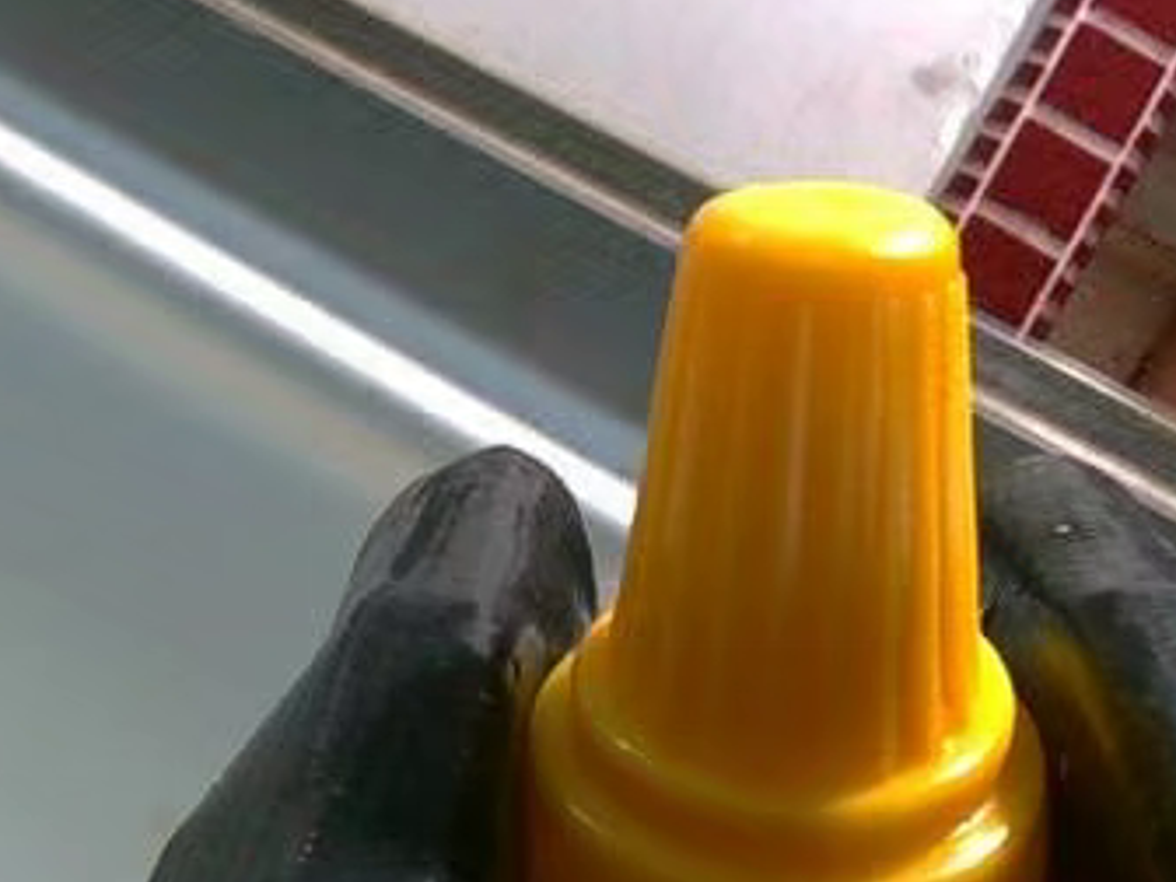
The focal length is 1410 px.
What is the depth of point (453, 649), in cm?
7.1
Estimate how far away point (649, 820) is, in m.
0.067
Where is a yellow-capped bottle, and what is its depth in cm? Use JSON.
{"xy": [789, 747], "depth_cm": 6.5}
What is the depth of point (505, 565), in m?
0.080
